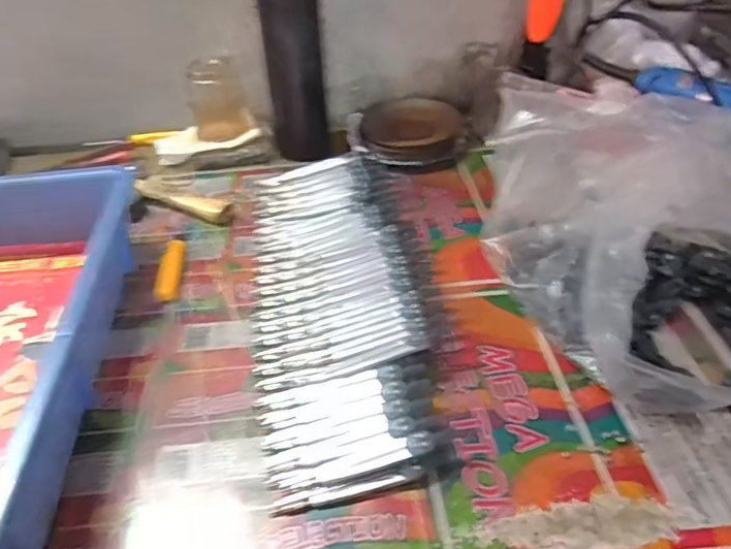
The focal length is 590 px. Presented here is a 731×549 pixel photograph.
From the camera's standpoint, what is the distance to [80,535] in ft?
1.13

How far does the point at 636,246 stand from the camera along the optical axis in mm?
426

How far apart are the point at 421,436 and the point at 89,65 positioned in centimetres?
62.8

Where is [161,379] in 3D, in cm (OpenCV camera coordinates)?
(-14.9, 7.7, 43.3)

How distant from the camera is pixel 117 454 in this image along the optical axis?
0.39 m

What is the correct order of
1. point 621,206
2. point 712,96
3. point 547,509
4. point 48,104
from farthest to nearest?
1. point 48,104
2. point 712,96
3. point 621,206
4. point 547,509

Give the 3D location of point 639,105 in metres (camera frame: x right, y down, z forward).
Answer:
(0.240, -0.148, 0.517)

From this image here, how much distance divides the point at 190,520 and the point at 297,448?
0.07 m

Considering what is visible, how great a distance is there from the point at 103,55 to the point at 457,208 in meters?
0.48

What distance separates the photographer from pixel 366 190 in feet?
1.87

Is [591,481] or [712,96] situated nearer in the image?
[591,481]

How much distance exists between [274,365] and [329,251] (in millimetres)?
131

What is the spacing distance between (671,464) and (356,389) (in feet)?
0.67

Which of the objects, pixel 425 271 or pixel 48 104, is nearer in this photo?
pixel 425 271

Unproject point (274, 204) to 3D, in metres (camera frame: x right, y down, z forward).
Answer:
(-0.093, -0.071, 0.601)

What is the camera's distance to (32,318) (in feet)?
1.58

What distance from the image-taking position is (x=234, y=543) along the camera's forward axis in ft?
1.13

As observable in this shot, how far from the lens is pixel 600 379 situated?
1.361 ft

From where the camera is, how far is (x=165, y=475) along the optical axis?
37.9cm

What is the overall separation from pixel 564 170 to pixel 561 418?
235 millimetres

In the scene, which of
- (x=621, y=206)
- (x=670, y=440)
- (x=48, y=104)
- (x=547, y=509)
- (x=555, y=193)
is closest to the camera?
(x=547, y=509)

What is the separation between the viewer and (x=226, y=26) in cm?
65.0

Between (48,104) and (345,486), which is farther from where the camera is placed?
(48,104)
